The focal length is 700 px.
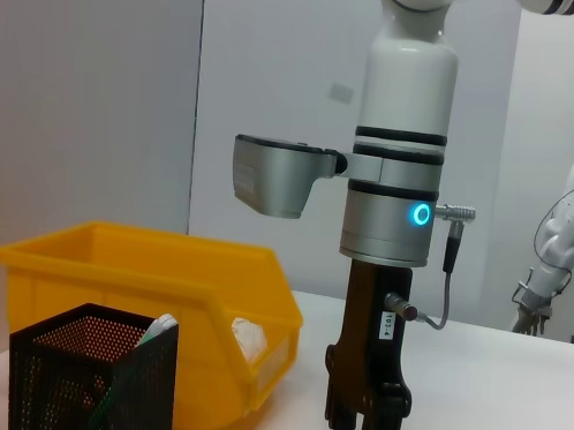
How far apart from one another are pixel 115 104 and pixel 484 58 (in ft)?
1.44

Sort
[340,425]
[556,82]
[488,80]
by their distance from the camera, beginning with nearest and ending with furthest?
[340,425], [488,80], [556,82]

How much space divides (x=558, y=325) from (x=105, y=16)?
2.23 m

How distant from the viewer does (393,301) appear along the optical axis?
40.9cm

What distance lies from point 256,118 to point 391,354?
0.57m

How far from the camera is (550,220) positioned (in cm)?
205.3

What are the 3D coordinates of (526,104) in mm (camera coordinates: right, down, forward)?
(829, -385, 2462)

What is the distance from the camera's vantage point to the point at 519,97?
2.46 m

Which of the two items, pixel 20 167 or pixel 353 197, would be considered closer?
pixel 353 197

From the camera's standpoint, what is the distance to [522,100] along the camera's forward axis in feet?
8.07

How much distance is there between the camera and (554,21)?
239.2 centimetres

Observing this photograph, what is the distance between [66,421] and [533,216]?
7.675 ft

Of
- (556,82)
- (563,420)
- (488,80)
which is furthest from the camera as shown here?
(556,82)

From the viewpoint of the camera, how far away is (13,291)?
1.784 ft

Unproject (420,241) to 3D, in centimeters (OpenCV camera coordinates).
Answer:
(7.7, 1.5, 40.8)

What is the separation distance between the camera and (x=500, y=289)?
257.7 centimetres

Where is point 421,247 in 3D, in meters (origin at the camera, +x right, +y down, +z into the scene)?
(0.078, 0.019, 0.409)

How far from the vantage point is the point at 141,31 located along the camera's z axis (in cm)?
79.2

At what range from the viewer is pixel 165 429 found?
1.468 ft

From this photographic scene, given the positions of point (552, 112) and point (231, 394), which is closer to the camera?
point (231, 394)

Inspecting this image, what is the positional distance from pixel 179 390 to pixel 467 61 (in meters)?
0.55

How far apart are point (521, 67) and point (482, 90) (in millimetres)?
1724
